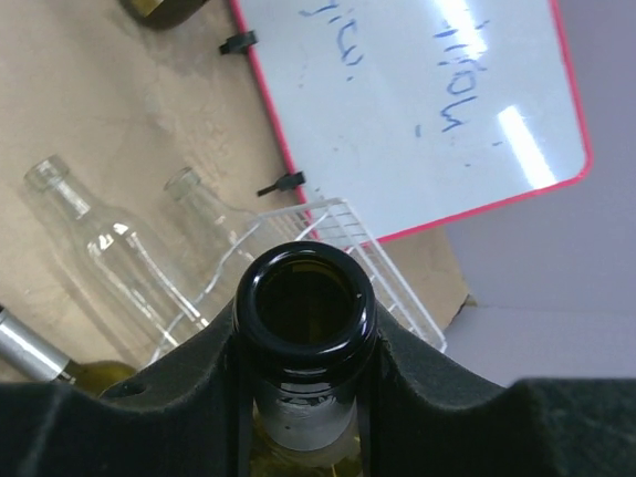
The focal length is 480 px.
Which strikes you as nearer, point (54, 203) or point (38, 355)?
point (38, 355)

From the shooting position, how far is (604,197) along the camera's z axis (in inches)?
23.70

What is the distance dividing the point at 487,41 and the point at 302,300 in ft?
1.47

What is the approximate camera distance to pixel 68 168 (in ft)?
1.29

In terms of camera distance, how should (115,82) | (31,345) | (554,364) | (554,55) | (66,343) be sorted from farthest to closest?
(554,364) → (554,55) → (115,82) → (66,343) → (31,345)

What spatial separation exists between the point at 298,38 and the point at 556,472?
51.2 cm

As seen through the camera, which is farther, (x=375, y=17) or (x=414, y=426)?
(x=375, y=17)

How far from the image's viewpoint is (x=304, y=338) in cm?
13.0

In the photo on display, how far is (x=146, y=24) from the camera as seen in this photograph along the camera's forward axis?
45.3cm

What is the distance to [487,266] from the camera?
0.78 meters

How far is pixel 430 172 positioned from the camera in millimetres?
507

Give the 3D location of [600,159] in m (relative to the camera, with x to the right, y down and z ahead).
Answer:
(0.338, -0.094, 0.579)

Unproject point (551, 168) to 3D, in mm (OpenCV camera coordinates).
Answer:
(238, -71, 494)

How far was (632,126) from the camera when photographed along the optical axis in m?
0.54

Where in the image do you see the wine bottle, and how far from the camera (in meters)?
(304, 304), 0.123 meters

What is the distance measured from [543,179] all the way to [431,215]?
118 millimetres

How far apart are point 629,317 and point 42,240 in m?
0.72

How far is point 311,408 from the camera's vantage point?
0.12m
